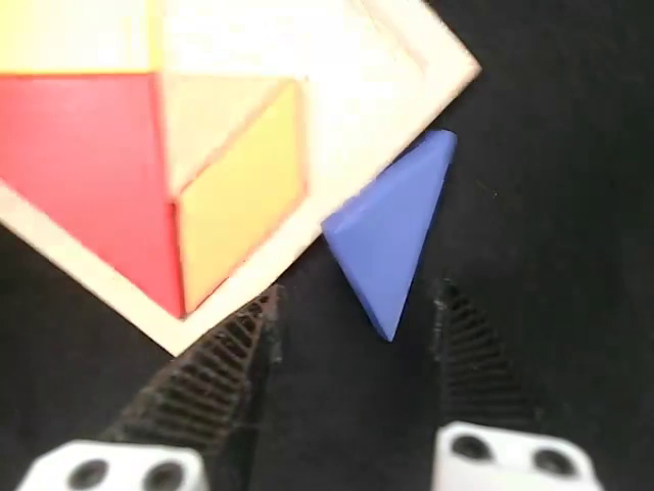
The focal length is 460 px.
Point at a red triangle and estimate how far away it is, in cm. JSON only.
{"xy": [83, 153], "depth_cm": 13.0}
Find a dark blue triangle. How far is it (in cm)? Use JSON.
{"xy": [375, 234], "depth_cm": 13.6}
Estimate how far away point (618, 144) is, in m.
0.15
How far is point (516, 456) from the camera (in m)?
0.07
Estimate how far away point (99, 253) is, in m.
0.14
